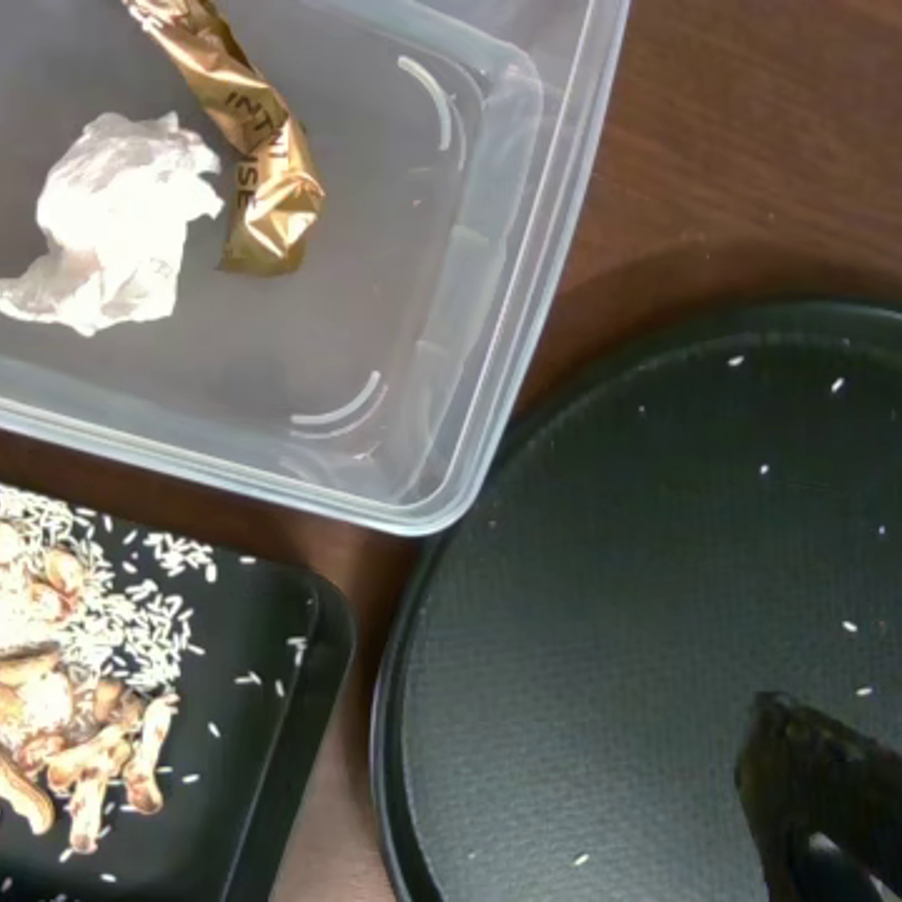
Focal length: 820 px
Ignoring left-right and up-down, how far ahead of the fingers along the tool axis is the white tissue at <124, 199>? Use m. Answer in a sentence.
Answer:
In the pointing direction, the distance still to close between the jaws and the white tissue at <124, 199> is 0.199 m.
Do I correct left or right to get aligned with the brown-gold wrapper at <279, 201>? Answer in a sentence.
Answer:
Relative to the gripper, the brown-gold wrapper at <279, 201> is on the left.
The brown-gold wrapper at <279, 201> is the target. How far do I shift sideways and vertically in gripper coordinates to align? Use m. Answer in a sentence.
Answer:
In the tool frame, pointing the fingers straight at the brown-gold wrapper at <279, 201> calls for a shift of 0.025 m to the left and 0.026 m up.
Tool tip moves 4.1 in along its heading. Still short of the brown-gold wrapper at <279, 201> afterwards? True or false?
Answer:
true
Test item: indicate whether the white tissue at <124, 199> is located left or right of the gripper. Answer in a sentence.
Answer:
To bring the tool in line with the white tissue at <124, 199>, nudge it left.
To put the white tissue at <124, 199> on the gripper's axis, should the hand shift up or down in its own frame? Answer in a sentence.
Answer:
For pointing at the white tissue at <124, 199>, the required vertical shift in the gripper frame is up.
